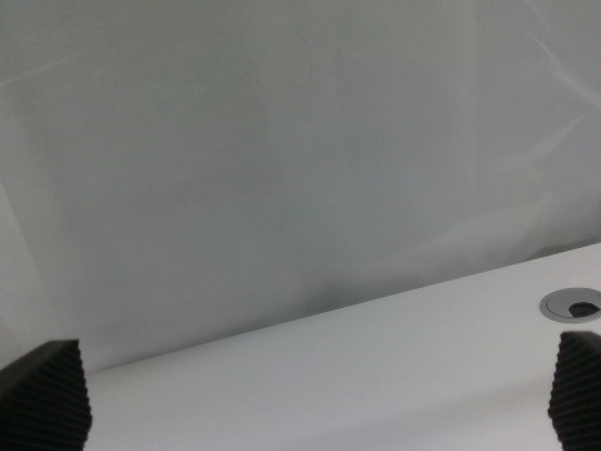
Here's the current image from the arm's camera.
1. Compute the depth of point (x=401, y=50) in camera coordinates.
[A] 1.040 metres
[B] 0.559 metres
B
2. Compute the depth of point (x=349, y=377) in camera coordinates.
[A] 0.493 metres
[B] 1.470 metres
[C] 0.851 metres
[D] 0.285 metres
A
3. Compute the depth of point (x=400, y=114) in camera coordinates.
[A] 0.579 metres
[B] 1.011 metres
A
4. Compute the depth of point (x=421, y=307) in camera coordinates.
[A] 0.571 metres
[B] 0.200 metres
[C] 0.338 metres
A
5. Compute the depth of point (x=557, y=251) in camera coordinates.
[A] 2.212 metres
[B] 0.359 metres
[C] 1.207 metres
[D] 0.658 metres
D
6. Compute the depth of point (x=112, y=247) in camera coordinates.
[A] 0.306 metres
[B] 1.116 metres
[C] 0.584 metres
C
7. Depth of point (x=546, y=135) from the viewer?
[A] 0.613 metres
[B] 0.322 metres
A
